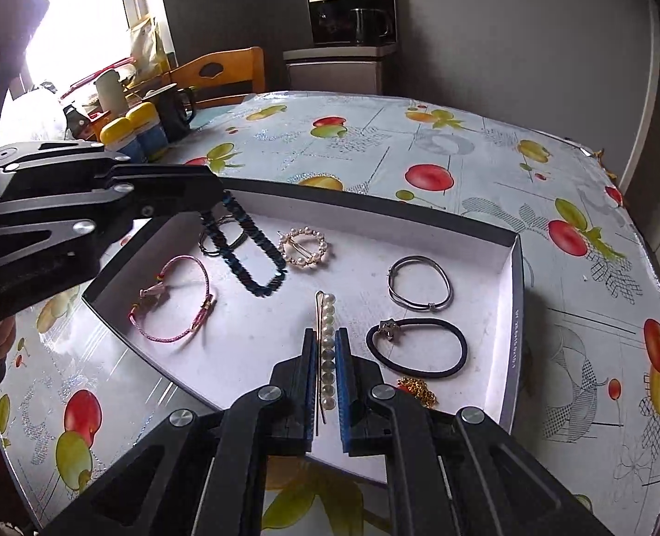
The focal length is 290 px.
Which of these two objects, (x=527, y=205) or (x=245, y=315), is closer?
(x=245, y=315)

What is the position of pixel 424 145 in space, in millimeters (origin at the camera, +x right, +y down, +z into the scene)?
(126, -162, 339)

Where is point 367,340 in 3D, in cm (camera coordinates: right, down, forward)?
(2.2, 4.3, 16.4)

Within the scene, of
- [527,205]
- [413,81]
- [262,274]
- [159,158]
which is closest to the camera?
[262,274]

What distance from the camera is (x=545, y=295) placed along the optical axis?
0.575 feet

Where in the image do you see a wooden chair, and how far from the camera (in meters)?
(220, 75), 0.647 meters

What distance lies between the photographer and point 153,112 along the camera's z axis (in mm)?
377

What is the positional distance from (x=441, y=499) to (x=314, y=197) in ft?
0.699

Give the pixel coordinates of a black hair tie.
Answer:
[419,348]

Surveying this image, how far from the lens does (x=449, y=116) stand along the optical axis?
41.9 centimetres

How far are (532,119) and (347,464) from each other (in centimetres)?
145.3

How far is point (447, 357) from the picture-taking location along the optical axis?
0.511 ft

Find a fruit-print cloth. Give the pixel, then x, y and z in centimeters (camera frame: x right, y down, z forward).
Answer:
(465, 151), at (18.2, -15.5, 32.7)

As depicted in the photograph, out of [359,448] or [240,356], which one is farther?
[240,356]

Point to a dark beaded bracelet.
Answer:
(246, 258)

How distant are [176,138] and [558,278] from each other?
25.04 inches

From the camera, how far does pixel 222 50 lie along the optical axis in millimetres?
940

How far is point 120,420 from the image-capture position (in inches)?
5.47

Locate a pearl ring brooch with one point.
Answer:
(304,249)

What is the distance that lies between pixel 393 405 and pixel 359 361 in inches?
1.02

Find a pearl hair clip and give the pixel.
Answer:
(328, 332)

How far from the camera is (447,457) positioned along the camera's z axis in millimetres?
61

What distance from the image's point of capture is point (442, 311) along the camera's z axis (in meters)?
0.177
